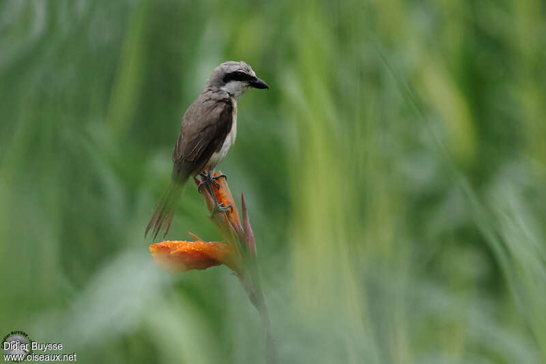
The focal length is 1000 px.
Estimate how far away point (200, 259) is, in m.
0.762
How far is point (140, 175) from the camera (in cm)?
94.0
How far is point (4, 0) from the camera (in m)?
1.043
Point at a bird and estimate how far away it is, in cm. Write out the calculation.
Pixel: (205, 136)
Edges: (155, 237), (242, 62)
Span in the image = √((242 - 155)² + (237 - 62)²) = 195 px
True span ≈ 19.1 cm
Distance = focal length × true span / span in the image = 1000 × 19.1 / 195 = 97.9 cm
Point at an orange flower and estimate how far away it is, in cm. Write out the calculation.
Pixel: (193, 255)
Edges: (150, 252), (236, 257)
Span in the image = √((236 - 150)² + (257 - 252)²) = 86 px
True span ≈ 6.5 cm
Distance = focal length × true span / span in the image = 1000 × 6.5 / 86 = 75.6 cm
